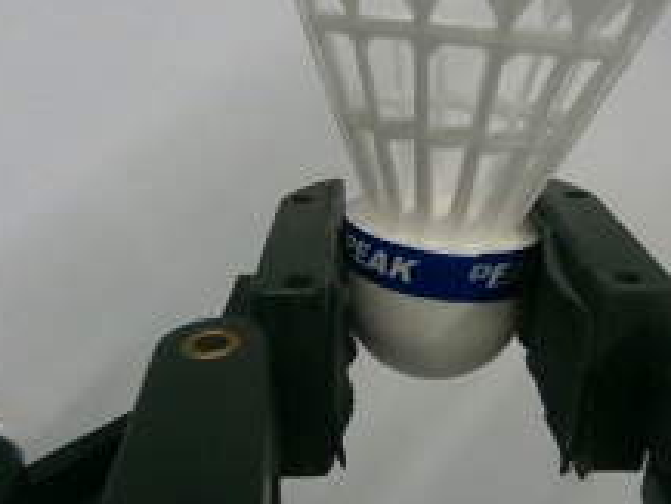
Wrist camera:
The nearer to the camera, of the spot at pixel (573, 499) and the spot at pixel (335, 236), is the spot at pixel (335, 236).
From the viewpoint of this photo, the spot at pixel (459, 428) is 18.1 cm away.
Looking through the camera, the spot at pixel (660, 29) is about 25.1 cm away.
